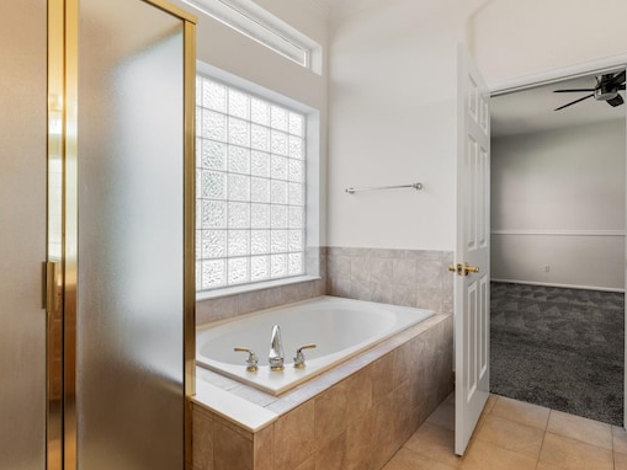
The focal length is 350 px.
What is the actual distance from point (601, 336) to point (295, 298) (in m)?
3.10

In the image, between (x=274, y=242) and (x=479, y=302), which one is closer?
(x=479, y=302)

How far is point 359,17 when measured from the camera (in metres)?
2.89

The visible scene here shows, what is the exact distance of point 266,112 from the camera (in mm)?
2810

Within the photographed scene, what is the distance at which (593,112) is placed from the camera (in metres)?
4.94

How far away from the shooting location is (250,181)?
2.70 meters

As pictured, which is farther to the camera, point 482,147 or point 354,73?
point 354,73

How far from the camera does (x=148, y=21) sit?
1.23 metres

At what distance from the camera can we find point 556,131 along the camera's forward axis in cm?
575

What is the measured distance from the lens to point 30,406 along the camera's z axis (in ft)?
3.37

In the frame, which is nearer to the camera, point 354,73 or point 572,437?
point 572,437

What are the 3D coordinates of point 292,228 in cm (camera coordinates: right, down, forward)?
(-17, -6, 305)

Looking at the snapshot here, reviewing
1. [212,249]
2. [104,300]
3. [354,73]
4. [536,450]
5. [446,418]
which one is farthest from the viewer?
[354,73]

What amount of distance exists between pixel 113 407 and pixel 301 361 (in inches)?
27.0

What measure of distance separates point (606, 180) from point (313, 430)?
6.35 m

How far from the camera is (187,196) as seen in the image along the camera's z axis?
4.43 ft

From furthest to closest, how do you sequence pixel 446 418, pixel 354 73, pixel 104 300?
1. pixel 354 73
2. pixel 446 418
3. pixel 104 300

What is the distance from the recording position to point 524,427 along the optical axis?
76.1 inches

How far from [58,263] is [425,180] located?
220 cm

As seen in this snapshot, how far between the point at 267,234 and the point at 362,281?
857 mm

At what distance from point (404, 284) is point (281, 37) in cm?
216

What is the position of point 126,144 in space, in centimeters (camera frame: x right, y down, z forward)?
(-60, -29, 119)

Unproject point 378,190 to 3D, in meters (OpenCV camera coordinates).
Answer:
(0.53, -0.36, 2.79)
